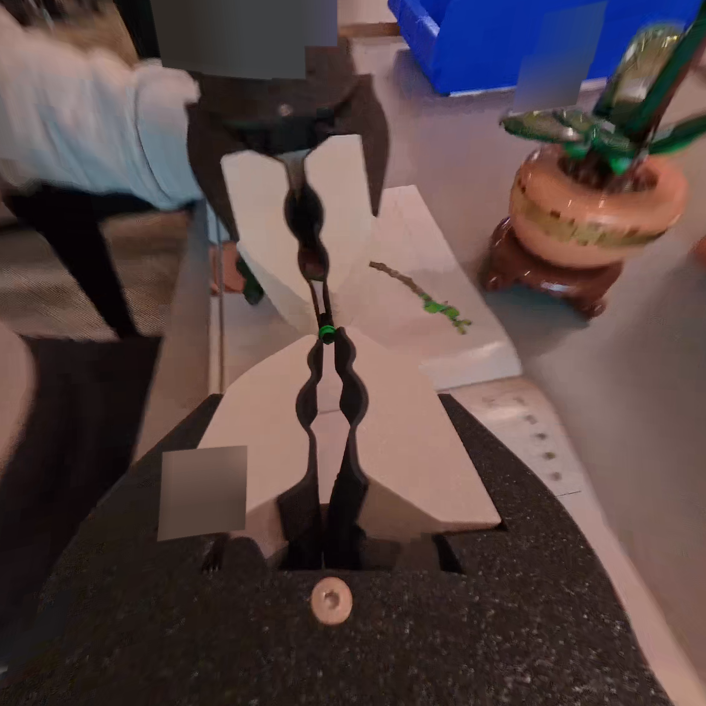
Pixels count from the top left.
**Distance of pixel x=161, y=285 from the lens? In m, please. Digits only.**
1.215

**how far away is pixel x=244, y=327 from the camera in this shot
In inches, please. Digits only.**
8.6

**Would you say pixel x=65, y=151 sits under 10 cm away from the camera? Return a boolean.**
false

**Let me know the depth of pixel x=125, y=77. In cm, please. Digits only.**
22.5

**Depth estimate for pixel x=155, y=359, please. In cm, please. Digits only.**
35.7

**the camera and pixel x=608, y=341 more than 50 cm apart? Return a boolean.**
false

